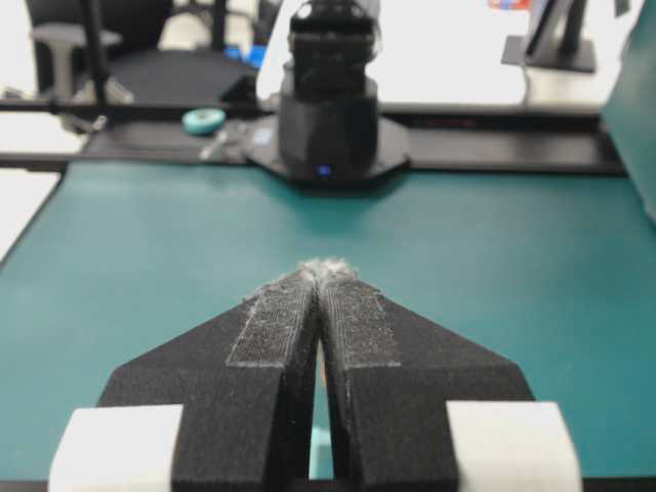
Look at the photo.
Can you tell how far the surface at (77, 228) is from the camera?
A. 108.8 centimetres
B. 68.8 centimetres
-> B
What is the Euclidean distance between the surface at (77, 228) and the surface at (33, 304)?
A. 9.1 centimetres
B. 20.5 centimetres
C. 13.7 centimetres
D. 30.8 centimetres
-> C
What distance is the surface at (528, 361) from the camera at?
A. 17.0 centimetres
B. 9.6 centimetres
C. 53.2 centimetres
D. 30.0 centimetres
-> C
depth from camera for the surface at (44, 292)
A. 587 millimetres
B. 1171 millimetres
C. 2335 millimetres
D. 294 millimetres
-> A
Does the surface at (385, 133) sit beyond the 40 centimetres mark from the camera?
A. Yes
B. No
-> A
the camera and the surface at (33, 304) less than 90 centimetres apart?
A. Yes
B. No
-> A
